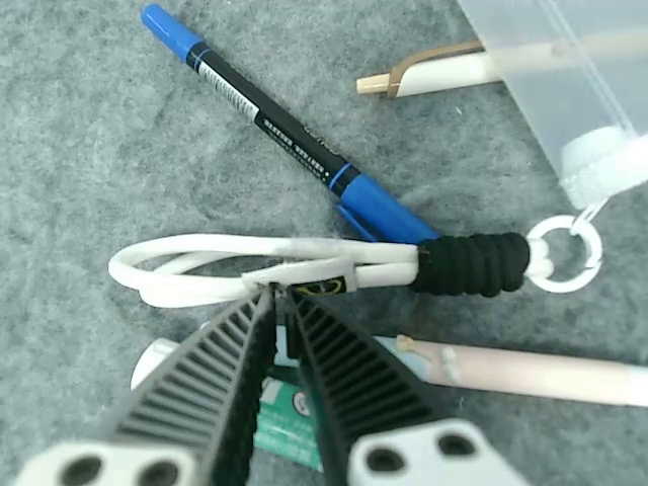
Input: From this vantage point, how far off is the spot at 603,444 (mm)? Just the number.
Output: 144
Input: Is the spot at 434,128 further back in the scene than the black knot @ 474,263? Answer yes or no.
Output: Yes.
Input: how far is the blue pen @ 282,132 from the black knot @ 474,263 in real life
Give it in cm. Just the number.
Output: 8.2
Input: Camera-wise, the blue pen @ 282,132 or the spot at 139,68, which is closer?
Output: blue pen @ 282,132
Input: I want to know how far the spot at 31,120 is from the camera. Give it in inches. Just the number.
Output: 7.9
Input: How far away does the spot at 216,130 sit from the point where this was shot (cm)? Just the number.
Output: 18.5
